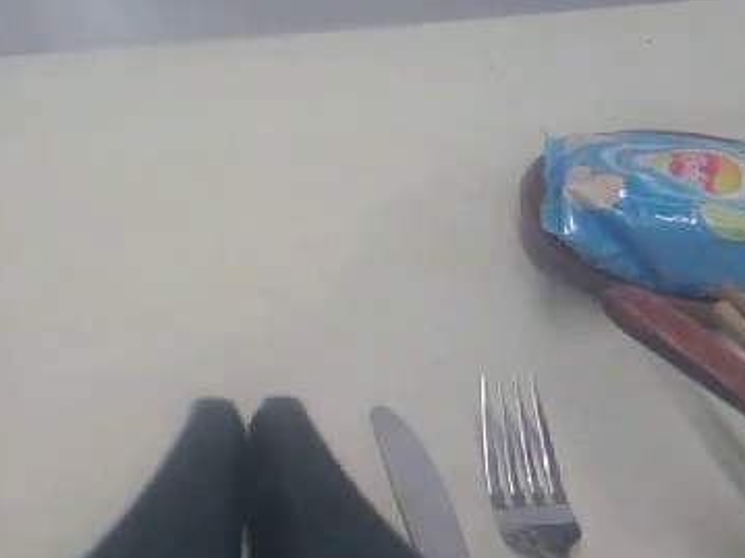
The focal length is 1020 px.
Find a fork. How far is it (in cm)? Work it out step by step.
Pixel: (532, 509)
Opposite edges: (506, 542), (576, 520)
Apparent size = sqrt((576 - 506)^2 + (542 - 520)^2) = 73 px
Actual size: about 2.5 cm
Depth = focal length * actual size / apparent size = 1020 * 2.5 / 73 = 34.9 cm
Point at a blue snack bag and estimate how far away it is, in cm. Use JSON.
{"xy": [683, 214], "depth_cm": 38.6}
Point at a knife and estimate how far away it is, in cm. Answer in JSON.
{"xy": [420, 494], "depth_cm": 35.1}
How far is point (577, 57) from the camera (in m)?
0.656
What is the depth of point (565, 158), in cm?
43.2
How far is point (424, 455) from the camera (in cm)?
36.7
